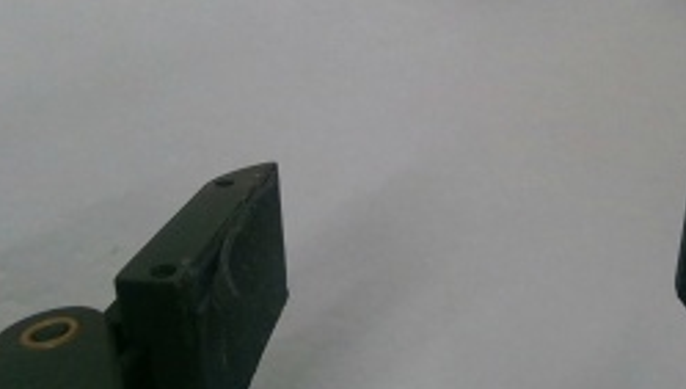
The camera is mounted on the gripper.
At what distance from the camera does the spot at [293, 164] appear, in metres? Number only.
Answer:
0.173
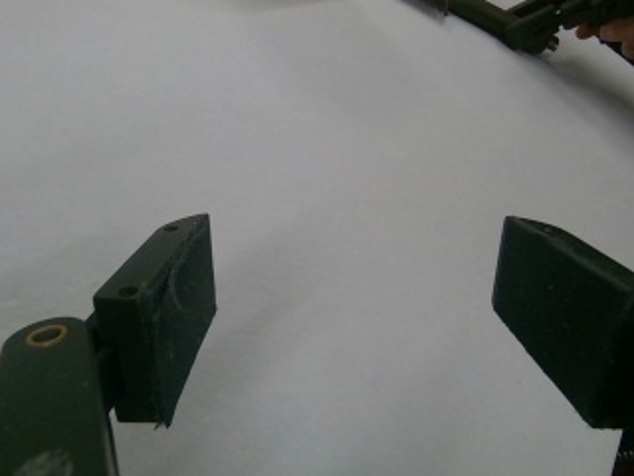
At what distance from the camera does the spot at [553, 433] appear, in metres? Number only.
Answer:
0.182
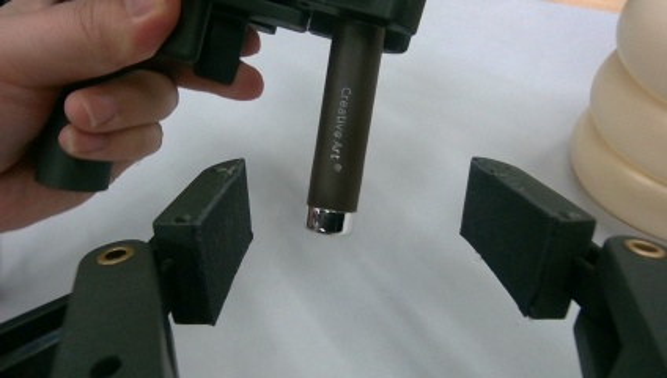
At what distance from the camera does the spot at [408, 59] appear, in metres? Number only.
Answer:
0.302
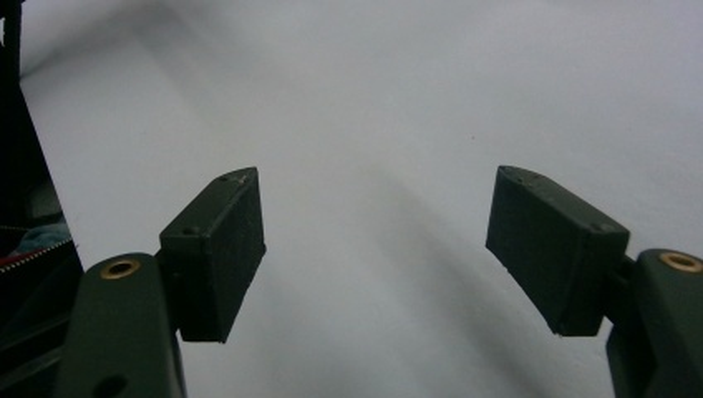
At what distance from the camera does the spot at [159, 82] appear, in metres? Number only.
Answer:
0.268
